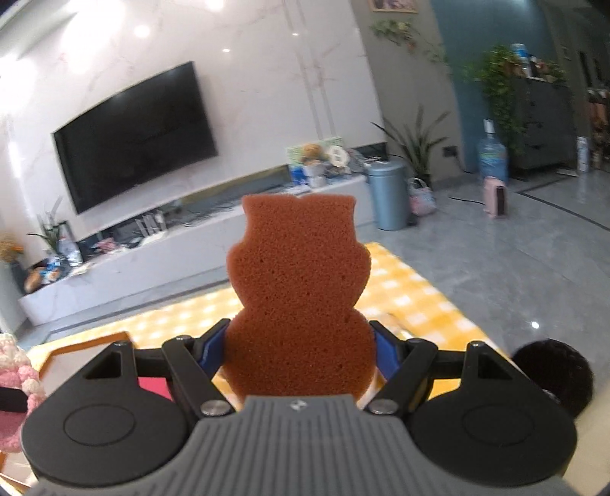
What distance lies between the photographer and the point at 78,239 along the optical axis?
174.9 centimetres

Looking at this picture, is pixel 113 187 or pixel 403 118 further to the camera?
pixel 403 118

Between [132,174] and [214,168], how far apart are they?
56.7cm

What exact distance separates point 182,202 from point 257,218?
1.908 metres

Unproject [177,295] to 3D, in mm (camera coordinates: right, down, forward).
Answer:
(-727, 231, 1567)

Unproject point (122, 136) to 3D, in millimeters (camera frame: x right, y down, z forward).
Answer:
(-1155, -781, 1470)

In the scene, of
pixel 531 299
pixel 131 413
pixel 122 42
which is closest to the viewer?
pixel 131 413

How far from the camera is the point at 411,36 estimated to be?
1559mm

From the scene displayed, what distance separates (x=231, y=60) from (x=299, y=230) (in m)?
1.919

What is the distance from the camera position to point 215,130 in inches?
65.64

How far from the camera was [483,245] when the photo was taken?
1.216 meters

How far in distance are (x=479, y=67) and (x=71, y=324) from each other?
3.804 m

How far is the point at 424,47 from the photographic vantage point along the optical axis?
1.603 metres

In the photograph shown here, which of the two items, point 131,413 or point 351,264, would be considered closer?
point 131,413

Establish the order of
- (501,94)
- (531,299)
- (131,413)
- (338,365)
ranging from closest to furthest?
(131,413) → (338,365) → (531,299) → (501,94)

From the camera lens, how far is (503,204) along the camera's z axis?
4.466 ft

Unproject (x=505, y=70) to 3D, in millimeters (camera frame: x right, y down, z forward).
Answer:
(1662, -1515, 1487)

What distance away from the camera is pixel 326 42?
5.023ft

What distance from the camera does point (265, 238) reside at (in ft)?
0.391

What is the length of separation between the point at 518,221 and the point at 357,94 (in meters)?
1.333

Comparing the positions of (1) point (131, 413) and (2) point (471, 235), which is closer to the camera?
(1) point (131, 413)

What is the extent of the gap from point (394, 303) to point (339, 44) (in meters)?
1.884

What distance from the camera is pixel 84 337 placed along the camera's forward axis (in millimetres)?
589
